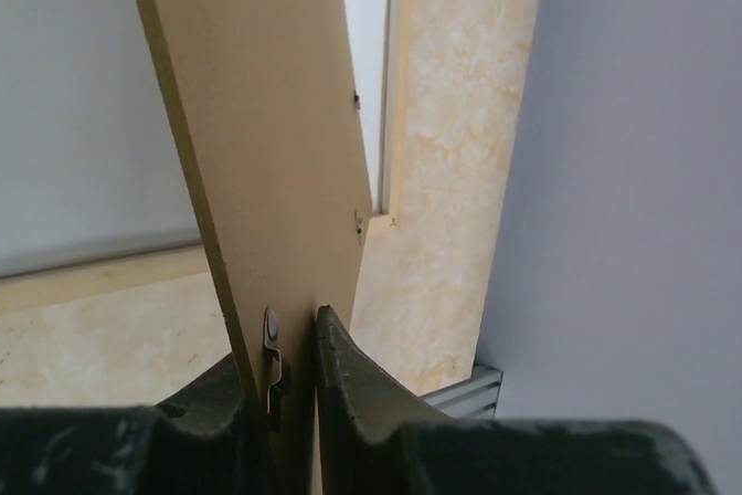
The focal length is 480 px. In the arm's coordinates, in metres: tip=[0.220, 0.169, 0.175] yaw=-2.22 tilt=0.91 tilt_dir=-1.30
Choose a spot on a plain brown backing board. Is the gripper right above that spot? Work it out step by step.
Plain brown backing board: pixel (241, 81)
Going straight down, the gripper lands at: (130, 243)
Gap right in the picture ≈ -0.033 m (as if seen from straight overhead; perspective puts the point's pixel right of the landing spot)
Gap up in the picture ≈ 0.064 m
Picture right, in the arm's axes = (cos(yaw), sin(yaw)) = (cos(-2.22), sin(-2.22)) = (-0.605, -0.797)
Picture up, in the arm's axes = (-sin(yaw), cos(yaw)) = (0.797, -0.605)
Move = gap right × picture right + gap up × picture up = -0.033 × (-0.605, -0.797) + 0.064 × (0.797, -0.605) = (0.071, -0.012) m
New position = tip + move = (0.220, 0.169) + (0.071, -0.012) = (0.291, 0.157) m
Length of the move = √(0.071² + (-0.012)²) = 0.072 m
Lined up (within 0.02 m)? 0.072 ≥ 0.02, so no
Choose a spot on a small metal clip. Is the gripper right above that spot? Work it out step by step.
Small metal clip: pixel (281, 386)
Going straight down, the gripper lands at: (130, 243)
Gap right in the picture ≈ -0.035 m (as if seen from straight overhead; perspective puts the point's pixel right of the landing spot)
Gap up in the picture ≈ 0.003 m
Picture right, in the arm's axes = (cos(yaw), sin(yaw)) = (cos(-2.22), sin(-2.22)) = (-0.605, -0.797)
Picture up, in the arm's axes = (-sin(yaw), cos(yaw)) = (0.797, -0.605)
Move = gap right × picture right + gap up × picture up = -0.035 × (-0.605, -0.797) + 0.003 × (0.797, -0.605) = (0.024, 0.026) m
New position = tip + move = (0.220, 0.169) + (0.024, 0.026) = (0.244, 0.195) m
Length of the move = √(0.024² + 0.026²) = 0.035 m
Lined up (within 0.02 m)? 0.035 ≥ 0.02, so no
